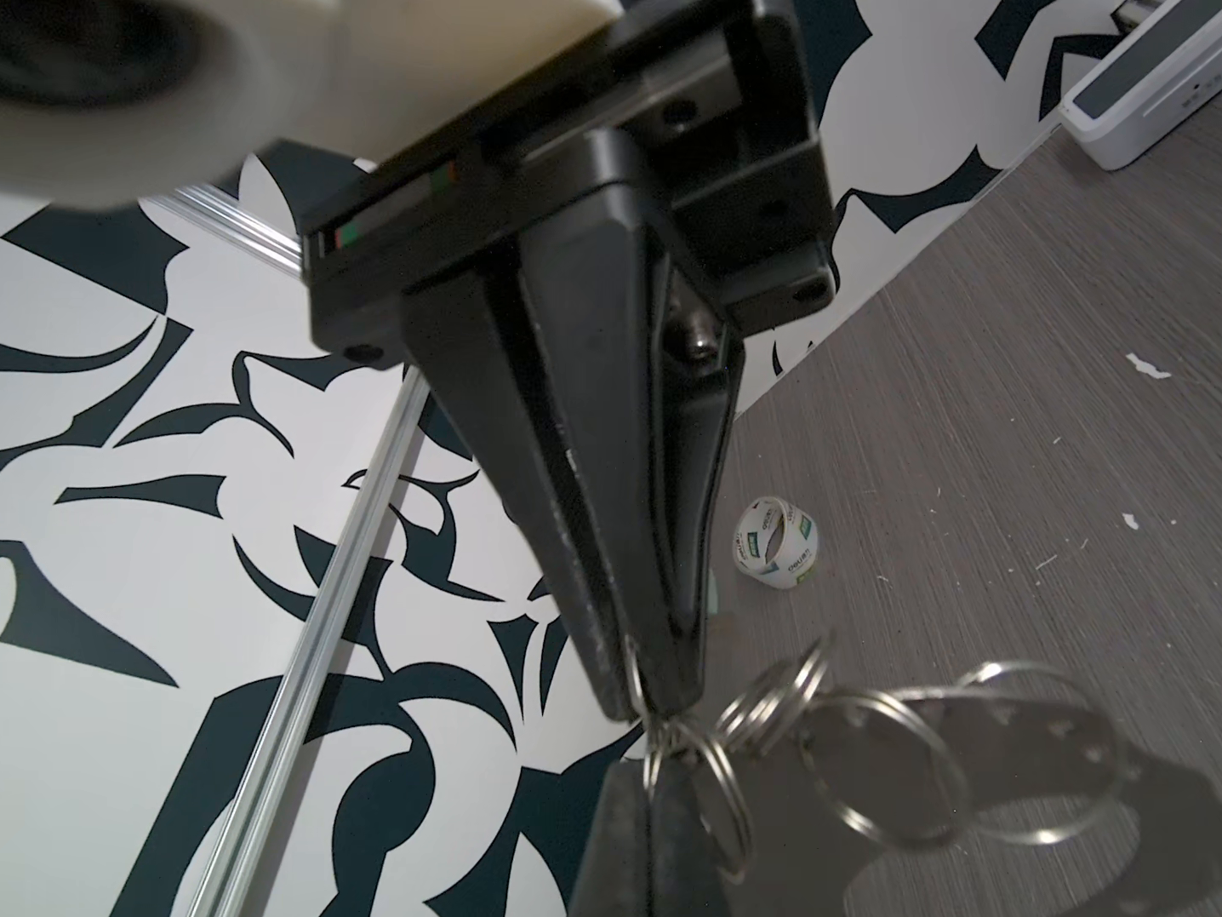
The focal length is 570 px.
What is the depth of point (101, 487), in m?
0.50
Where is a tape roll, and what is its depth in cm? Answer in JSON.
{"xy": [773, 547], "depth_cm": 63.2}
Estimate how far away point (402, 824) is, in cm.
51.2
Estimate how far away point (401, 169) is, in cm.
10.2
